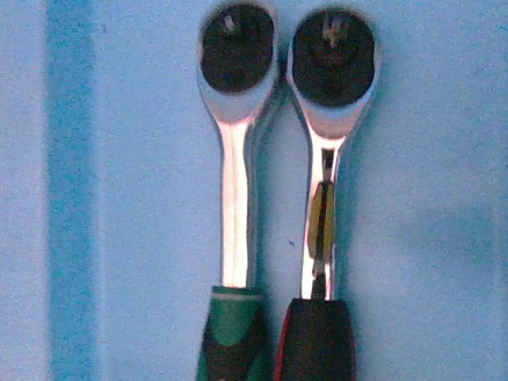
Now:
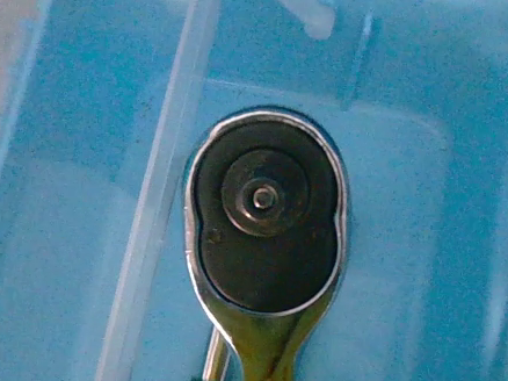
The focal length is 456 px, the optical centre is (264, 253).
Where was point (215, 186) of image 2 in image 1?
moved
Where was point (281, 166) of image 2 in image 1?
moved
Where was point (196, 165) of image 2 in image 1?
moved
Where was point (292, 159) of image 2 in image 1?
moved
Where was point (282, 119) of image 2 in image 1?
moved
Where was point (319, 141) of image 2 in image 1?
moved
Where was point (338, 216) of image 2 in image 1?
moved
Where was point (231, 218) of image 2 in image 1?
moved
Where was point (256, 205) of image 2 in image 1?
moved
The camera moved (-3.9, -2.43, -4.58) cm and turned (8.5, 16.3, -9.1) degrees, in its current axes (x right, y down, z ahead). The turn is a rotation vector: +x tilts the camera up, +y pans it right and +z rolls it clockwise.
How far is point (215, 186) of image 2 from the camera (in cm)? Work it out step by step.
Match in image 1: it moved, so can't triangulate
Estimated depth ≈ 8.0 cm
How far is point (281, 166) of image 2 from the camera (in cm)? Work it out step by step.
Match in image 1: it moved, so can't triangulate
Estimated depth ≈ 8.0 cm
